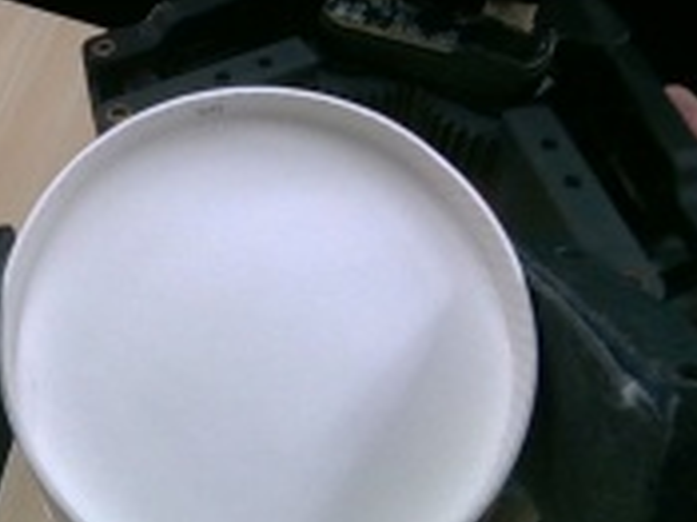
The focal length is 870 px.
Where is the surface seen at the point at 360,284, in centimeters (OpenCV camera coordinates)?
(0.1, 0.2, 8.8)

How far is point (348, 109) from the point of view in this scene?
0.292ft

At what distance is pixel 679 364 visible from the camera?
79 millimetres

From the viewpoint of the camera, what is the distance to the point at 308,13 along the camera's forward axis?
19.9 cm

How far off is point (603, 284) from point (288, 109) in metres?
0.036

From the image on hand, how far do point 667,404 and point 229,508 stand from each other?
3.8 cm

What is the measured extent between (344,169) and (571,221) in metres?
0.082

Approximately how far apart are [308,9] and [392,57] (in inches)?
1.09

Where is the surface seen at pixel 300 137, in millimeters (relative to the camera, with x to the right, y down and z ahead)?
(-5, -13, 89)

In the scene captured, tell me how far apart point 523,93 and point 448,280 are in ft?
0.338

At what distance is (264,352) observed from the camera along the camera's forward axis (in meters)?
0.085

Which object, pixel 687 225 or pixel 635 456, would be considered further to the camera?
pixel 687 225

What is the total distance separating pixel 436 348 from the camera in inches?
3.47

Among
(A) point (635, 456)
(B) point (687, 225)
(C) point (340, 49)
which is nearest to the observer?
(A) point (635, 456)

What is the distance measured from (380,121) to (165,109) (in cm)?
2.2

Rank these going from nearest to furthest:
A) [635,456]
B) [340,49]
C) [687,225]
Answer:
[635,456], [687,225], [340,49]

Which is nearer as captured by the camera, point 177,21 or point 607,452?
point 607,452

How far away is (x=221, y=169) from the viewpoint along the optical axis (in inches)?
3.41

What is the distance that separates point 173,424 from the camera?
3.22 inches

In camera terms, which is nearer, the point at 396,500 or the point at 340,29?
the point at 396,500

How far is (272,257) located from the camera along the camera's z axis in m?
0.086

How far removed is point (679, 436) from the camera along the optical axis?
7.6 cm

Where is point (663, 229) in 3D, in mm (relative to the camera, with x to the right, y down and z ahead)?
(55, -6, 171)
